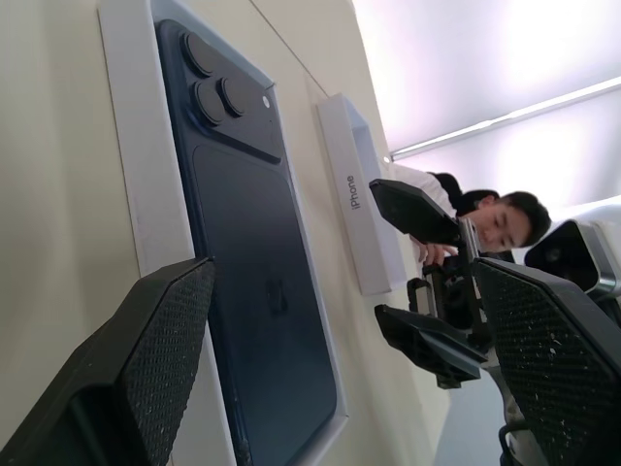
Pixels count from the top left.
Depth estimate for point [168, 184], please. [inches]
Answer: 4.7 inches.
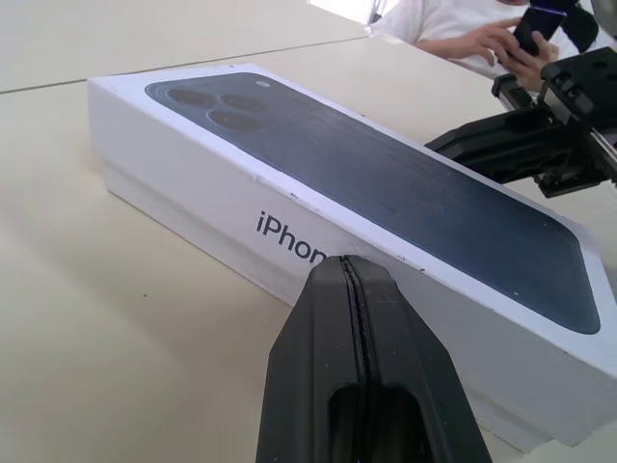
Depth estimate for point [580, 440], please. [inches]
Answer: 3.8 inches.
